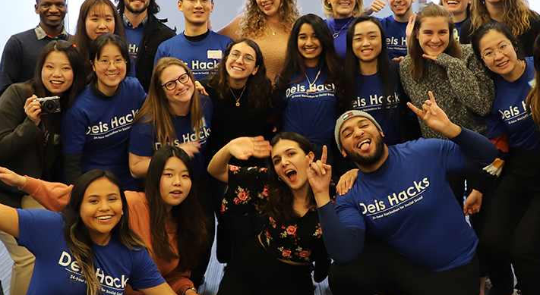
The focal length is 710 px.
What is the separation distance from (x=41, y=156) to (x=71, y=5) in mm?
4299

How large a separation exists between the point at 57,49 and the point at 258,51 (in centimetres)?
91

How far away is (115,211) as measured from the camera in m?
2.40

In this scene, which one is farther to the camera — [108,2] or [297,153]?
[108,2]

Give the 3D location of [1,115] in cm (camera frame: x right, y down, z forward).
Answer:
(-119, -14, 307)

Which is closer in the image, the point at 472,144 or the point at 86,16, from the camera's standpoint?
the point at 472,144

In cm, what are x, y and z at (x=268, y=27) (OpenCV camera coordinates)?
(-1, -62, 374)

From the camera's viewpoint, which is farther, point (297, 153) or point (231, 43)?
point (231, 43)

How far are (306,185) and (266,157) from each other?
1.12 feet

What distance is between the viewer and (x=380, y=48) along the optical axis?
3.33 m

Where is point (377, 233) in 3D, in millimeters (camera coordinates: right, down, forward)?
(442, 357, 2914)

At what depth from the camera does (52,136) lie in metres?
3.17

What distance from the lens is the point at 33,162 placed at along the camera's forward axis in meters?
3.09

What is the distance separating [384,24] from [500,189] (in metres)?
1.14

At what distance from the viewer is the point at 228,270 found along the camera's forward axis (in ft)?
10.4

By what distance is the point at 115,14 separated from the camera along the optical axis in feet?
11.6

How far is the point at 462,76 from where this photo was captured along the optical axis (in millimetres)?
3226

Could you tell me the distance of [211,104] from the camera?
10.9ft

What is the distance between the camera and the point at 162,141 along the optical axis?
124 inches

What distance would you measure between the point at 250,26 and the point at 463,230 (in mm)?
1556

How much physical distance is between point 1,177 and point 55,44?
72cm
